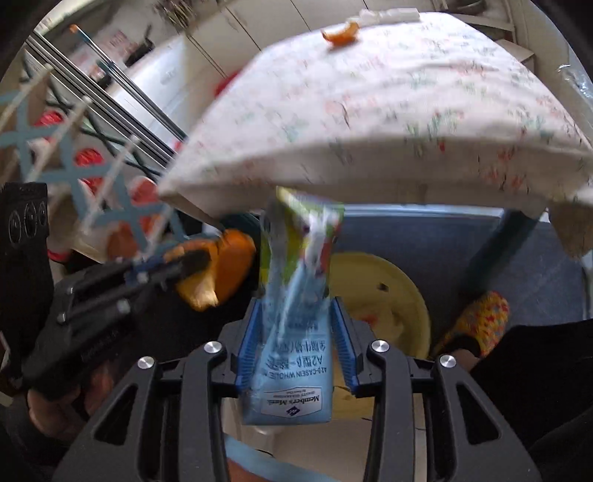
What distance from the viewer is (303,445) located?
1.329 feet

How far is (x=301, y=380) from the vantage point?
94 millimetres

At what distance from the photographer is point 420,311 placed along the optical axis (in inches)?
9.07

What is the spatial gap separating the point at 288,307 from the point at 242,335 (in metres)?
0.03

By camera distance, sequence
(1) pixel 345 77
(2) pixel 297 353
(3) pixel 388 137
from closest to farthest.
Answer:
(2) pixel 297 353 < (3) pixel 388 137 < (1) pixel 345 77

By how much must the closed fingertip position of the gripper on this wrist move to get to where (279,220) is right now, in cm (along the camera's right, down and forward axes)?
(-1.1, -5.3, 0.5)

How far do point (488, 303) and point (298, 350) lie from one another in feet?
1.47

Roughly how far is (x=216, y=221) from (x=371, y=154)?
1.029ft

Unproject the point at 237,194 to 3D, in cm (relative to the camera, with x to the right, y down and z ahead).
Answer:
(-5.9, -5.5, 21.9)

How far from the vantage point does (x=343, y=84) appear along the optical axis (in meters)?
0.18

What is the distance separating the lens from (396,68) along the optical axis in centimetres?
16.2

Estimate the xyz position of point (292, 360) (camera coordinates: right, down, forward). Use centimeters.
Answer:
(-0.2, 5.2, 9.8)

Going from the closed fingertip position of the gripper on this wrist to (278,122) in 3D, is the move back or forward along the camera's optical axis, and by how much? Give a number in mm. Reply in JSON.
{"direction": "forward", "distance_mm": 71}

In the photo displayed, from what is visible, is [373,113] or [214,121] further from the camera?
[214,121]

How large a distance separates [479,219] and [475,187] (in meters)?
0.49

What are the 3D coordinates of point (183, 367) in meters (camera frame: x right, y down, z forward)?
(-0.044, 0.046, 0.072)

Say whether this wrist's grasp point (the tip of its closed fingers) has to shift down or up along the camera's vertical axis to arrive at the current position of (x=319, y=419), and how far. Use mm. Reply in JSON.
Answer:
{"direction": "down", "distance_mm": 46}

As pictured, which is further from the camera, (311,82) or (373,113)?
(311,82)

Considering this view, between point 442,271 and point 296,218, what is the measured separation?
1.563 ft

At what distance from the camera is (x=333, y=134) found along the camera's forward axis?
6.00 inches

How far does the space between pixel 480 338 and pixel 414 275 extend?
227 millimetres

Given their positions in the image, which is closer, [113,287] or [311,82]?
[113,287]

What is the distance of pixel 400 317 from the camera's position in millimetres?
391

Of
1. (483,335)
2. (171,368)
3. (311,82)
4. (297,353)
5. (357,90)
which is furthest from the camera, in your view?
(483,335)

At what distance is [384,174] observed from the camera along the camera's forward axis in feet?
0.46

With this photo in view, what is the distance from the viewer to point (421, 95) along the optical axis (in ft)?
0.43

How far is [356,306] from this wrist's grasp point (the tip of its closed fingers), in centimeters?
34.5
